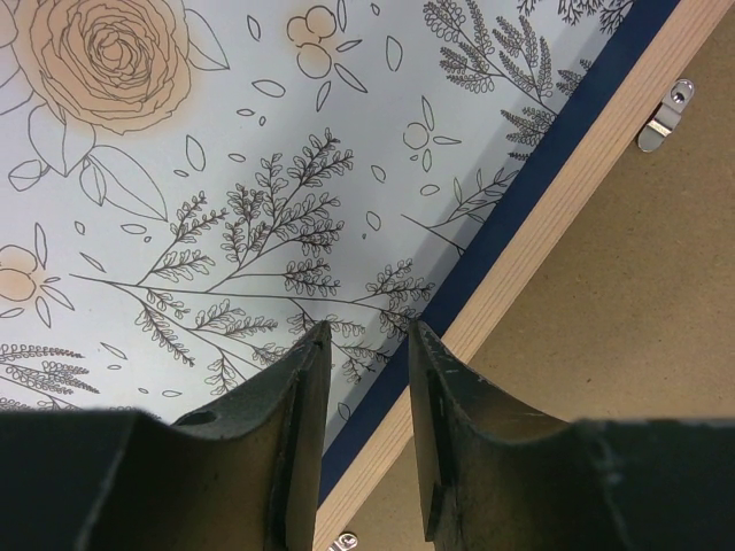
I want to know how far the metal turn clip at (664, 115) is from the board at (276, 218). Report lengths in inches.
About 5 inches.
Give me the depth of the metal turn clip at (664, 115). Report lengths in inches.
About 6 inches.
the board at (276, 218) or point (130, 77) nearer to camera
Point (130, 77).
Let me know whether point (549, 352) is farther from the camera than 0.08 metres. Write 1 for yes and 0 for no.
1
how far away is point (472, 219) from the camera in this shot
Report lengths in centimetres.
About 15 centimetres.
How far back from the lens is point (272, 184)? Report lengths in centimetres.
About 13 centimetres.
